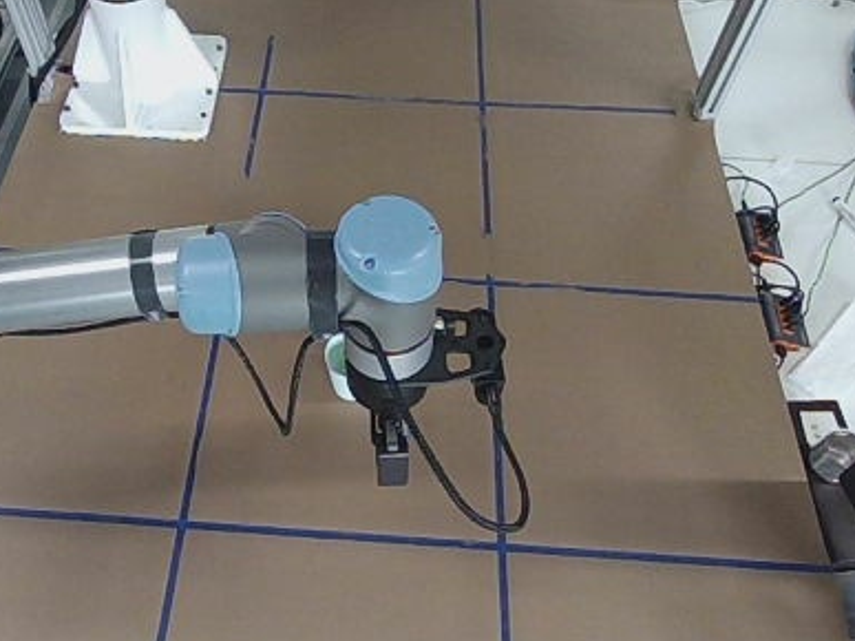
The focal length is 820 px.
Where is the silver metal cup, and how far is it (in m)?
(831, 454), 1.083 m
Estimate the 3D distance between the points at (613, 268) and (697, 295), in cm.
12.6
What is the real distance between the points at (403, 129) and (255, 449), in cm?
64.3
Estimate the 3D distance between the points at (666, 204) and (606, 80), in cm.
30.6
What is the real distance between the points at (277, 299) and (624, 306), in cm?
78.6
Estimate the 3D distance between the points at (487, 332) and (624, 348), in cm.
55.1
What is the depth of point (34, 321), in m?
0.729
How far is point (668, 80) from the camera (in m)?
1.500
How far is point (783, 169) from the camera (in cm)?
150.8
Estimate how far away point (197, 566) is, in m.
0.990
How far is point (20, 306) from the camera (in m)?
0.718
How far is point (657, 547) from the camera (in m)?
1.005
